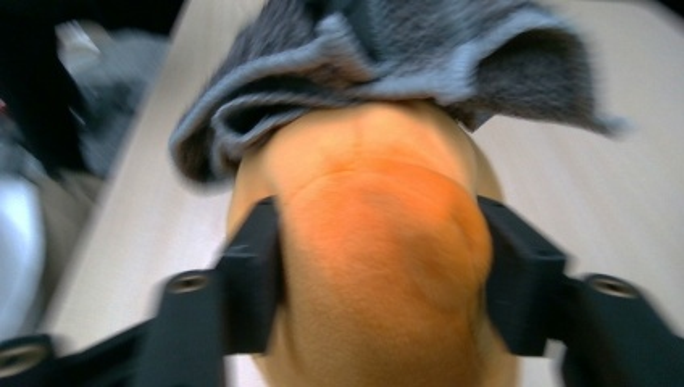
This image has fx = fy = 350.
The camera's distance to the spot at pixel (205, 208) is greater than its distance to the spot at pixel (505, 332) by 14.0 cm.
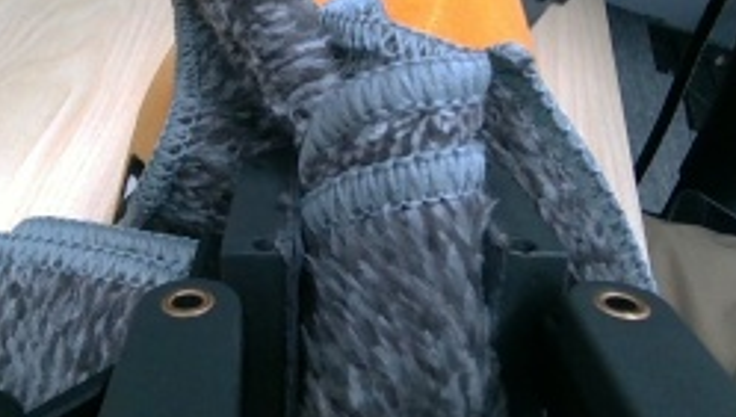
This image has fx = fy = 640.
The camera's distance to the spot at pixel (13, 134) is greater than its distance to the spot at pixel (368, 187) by 14.5 cm.
